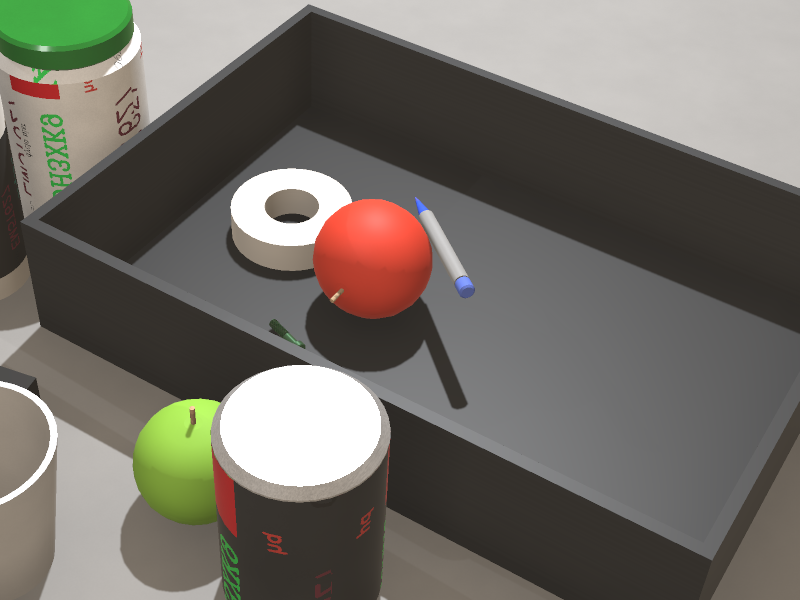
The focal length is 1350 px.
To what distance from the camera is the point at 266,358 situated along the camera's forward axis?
2.114ft

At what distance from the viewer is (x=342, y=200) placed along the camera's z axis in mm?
799

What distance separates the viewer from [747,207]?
75.9 cm

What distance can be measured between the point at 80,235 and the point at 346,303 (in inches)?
5.85

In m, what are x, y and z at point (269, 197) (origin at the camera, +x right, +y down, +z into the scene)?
(-0.077, -0.061, 0.800)

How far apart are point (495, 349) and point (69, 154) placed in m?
0.26

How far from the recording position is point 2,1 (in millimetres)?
726

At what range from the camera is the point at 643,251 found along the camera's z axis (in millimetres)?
807

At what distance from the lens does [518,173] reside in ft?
2.74

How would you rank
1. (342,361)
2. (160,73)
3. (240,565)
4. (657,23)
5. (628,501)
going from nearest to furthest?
(240,565), (628,501), (342,361), (160,73), (657,23)

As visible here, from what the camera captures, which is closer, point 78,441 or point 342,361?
point 78,441

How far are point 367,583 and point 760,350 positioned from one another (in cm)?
28.2

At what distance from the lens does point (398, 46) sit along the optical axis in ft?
2.72

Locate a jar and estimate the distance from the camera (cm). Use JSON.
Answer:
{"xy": [68, 88], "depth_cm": 70.9}

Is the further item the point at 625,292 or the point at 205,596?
the point at 625,292

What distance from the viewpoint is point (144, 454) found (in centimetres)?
62.3

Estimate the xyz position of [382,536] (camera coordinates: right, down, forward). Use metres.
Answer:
(-0.008, 0.103, 0.591)

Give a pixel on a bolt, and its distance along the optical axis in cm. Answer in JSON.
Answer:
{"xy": [285, 333], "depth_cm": 73.5}

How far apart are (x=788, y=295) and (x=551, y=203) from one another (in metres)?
0.15
